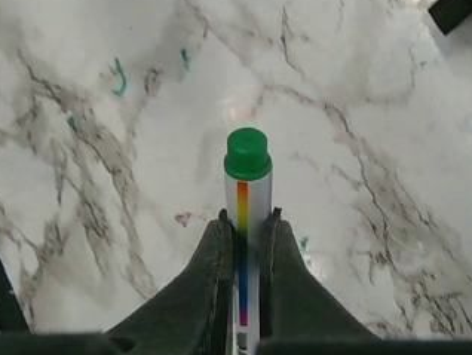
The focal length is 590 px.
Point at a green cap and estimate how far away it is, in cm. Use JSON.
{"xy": [247, 159], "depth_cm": 12.4}
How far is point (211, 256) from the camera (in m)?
0.117
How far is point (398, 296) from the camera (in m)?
0.256
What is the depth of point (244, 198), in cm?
13.0
